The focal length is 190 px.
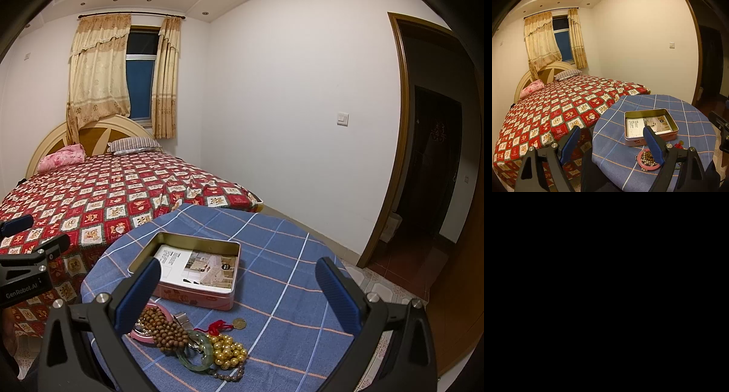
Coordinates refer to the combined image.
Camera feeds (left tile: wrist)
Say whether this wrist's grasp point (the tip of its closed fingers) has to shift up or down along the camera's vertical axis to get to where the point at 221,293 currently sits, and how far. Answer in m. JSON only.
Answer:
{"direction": "down", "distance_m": 0.103}

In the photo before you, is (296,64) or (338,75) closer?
(338,75)

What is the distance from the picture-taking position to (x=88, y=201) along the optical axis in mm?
603

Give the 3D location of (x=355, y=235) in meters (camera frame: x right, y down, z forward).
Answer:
(0.940, 0.235, 1.222)

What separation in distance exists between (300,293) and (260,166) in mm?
1652

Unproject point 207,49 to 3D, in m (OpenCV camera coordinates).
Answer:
(-0.433, -2.384, 2.044)

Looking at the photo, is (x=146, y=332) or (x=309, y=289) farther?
(x=309, y=289)

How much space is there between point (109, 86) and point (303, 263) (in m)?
2.548

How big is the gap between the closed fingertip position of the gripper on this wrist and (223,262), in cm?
29.3

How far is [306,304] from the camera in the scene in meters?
0.297

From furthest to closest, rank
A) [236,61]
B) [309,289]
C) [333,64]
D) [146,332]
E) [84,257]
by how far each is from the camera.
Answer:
[236,61], [333,64], [84,257], [309,289], [146,332]

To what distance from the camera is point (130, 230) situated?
0.504 meters

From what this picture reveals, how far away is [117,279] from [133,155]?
69.49 inches

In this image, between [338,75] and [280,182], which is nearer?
[338,75]

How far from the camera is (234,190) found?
86.8 cm

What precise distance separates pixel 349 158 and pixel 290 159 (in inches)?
21.80

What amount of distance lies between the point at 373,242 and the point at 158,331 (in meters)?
1.462

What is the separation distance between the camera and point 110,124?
172.4cm

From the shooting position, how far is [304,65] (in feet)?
3.788

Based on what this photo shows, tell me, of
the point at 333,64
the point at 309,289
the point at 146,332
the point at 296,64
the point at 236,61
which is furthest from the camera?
the point at 236,61

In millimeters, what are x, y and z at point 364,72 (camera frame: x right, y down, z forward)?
(918, -954, 813)

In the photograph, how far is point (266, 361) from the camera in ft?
0.636

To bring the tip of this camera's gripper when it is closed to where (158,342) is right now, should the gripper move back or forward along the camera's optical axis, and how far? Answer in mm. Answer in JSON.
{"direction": "forward", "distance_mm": 56}

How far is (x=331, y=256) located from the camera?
42.2 cm

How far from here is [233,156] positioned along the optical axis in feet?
7.116

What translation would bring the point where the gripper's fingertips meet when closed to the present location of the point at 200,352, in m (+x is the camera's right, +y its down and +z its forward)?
(-0.054, 0.180, 0.075)

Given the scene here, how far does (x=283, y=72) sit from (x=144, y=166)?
1453 millimetres
